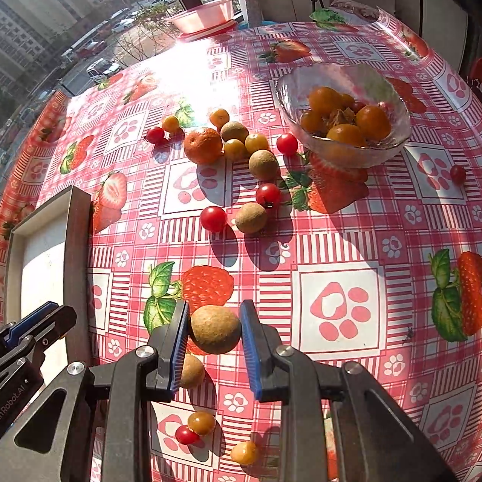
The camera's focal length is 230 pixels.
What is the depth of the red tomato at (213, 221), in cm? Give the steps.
Actual size: about 2.2 cm
Opposite edges: (213, 205), (213, 232)
Apparent size = 232 - 205 = 27 px
Depth = focal length * actual size / apparent size = 230 * 2.2 / 27 = 18.7 cm
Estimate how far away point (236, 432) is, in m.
0.146
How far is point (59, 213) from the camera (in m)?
0.287
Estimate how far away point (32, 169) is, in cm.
36.7
